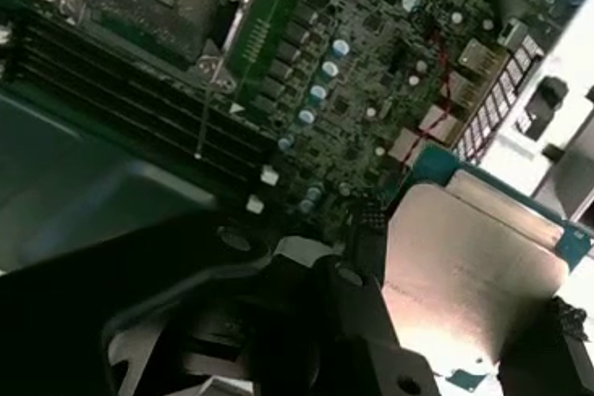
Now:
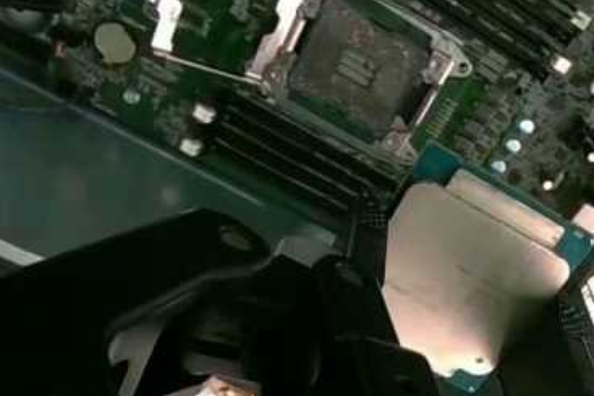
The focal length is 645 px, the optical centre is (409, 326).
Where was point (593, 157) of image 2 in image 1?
[414, 80]
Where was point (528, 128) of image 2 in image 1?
[342, 49]
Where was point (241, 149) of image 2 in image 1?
[51, 76]
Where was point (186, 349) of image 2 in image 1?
on the gripper
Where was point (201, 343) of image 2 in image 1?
on the gripper
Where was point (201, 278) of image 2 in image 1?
on the gripper
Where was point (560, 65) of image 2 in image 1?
out of view
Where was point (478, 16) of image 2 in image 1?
out of view
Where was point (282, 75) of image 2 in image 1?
out of view
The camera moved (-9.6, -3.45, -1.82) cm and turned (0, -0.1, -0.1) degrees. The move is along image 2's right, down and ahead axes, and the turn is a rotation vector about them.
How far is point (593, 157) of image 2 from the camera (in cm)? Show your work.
In image 1: (414, 80)
Lens distortion: small
Without the rotation = (414, 80) rotated by (0, 0.1, 0.1) degrees = (416, 80)
Parallax in x = 416 - 593 = -177 px
Pixels from centre = 416 - 409 = 7 px
Depth = (focal length × move right - pixels from centre × move ahead) / parallax = (645 × (-9.6) - 7 × (-1.82)) / (-177) = (-6192 - (-12.74)) / (-177) = -6179.26 / (-177) = 34.9 cm
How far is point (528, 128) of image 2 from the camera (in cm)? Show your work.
In image 1: (342, 49)
Lens distortion: small
Without the rotation = (342, 49) rotated by (0, 0.1, 0.1) degrees = (344, 49)
Parallax in x = 344 - 528 = -184 px
Pixels from centre = 344 - 409 = -65 px
Depth = (focal length × move right - pixels from centre × move ahead) / parallax = (645 × (-9.6) - (-65) × (-1.82)) / (-184) = (-6192 - 118.3) / (-184) = -6310.3 / (-184) = 34.3 cm
